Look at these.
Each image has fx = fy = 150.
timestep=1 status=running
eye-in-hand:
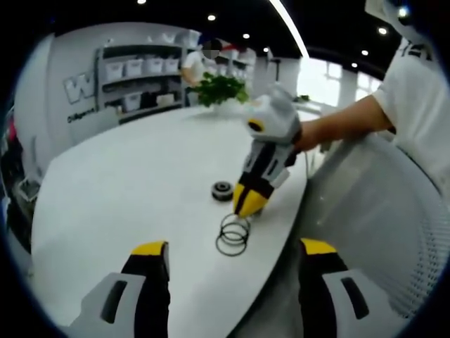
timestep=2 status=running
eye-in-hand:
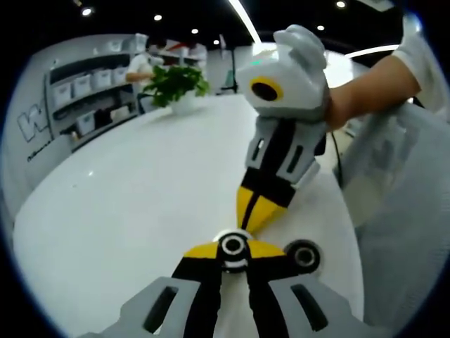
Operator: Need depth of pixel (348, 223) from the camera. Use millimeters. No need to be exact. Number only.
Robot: 140
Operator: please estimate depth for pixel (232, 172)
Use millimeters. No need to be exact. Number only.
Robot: 251
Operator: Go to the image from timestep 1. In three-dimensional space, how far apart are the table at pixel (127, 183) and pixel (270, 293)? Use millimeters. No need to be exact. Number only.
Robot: 374
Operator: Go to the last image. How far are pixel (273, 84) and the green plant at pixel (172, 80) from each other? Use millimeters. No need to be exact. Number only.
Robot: 682
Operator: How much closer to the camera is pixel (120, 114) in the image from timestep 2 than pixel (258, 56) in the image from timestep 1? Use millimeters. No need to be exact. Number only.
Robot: 2163
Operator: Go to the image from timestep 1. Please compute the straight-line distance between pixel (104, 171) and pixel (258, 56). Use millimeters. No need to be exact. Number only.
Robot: 5576
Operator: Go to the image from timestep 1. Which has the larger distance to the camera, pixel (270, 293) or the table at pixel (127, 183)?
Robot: table at pixel (127, 183)
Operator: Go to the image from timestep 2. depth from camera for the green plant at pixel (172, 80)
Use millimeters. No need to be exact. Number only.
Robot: 577
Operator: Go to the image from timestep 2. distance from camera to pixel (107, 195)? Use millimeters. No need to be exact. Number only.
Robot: 210
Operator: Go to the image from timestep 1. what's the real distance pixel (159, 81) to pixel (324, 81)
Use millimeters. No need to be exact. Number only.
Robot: 4692
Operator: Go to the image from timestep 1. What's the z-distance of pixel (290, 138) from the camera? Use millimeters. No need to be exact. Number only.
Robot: 196
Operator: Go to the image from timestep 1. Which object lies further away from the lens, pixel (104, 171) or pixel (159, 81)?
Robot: pixel (159, 81)
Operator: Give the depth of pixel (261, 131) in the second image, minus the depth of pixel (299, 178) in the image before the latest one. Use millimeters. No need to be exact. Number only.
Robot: -200
